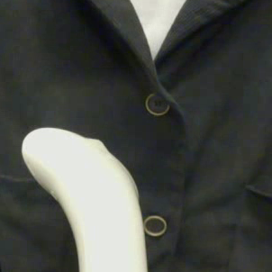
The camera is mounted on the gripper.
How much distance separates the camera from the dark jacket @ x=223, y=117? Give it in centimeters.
roughly 25.8 centimetres
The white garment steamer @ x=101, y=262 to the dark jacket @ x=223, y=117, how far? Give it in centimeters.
roughly 19.7 centimetres
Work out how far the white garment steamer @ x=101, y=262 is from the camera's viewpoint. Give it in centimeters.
roughly 10.2 centimetres
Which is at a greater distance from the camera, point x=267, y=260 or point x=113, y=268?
point x=267, y=260
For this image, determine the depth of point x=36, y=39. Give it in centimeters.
roughly 23.7 centimetres
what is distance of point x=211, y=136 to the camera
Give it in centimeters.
roughly 25.6 centimetres
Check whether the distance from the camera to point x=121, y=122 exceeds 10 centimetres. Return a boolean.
true
